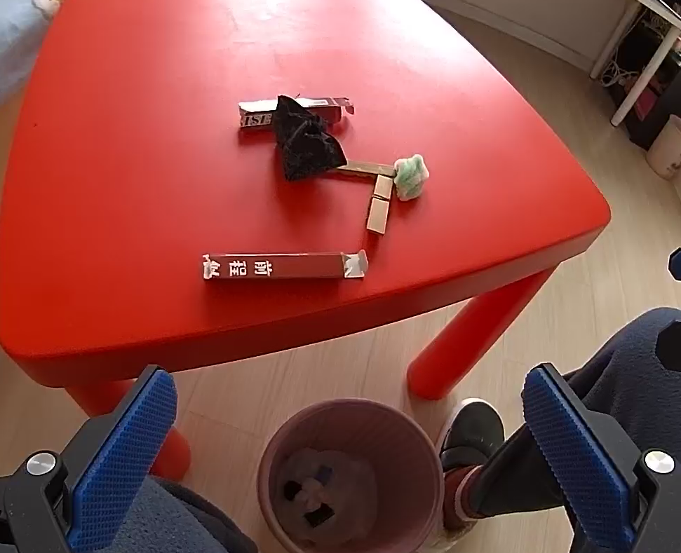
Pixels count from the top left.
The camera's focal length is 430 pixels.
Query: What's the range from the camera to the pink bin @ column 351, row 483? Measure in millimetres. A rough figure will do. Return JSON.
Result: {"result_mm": 605}
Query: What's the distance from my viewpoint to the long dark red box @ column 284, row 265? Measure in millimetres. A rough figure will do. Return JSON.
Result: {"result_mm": 240}
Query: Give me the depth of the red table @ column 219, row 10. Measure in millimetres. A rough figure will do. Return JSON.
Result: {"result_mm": 430}
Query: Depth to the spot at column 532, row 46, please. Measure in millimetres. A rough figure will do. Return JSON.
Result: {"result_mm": 1810}
